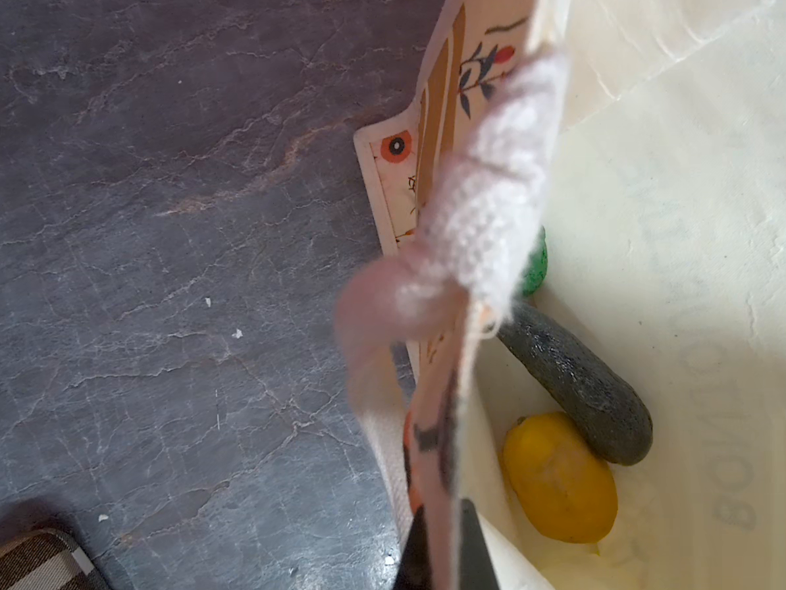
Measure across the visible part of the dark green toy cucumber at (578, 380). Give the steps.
Real size: about 3.8 cm
Edge pixels: (555, 400), (602, 360)
Size in the image = sqrt((602 - 555)^2 + (400 - 360)^2) = 62 px
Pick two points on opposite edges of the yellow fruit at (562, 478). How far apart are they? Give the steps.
Real size: about 5.7 cm
Edge pixels: (519, 501), (600, 459)
Size in the image = sqrt((600 - 519)^2 + (501 - 459)^2) = 91 px
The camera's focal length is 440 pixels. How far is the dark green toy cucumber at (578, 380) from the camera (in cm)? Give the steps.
Depth = focal length * real size / size in the image = 440 * 3.8 / 62 = 27.0 cm
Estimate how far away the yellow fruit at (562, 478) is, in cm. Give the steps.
Depth = focal length * real size / size in the image = 440 * 5.7 / 91 = 27.6 cm
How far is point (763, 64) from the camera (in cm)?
19.4
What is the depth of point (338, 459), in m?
0.313
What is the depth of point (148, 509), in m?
0.294
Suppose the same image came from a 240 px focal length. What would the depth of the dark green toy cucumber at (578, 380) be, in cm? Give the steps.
Depth = focal length * real size / size in the image = 240 * 3.8 / 62 = 14.7 cm
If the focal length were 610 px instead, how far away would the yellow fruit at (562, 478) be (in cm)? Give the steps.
Depth = focal length * real size / size in the image = 610 * 5.7 / 91 = 38.2 cm
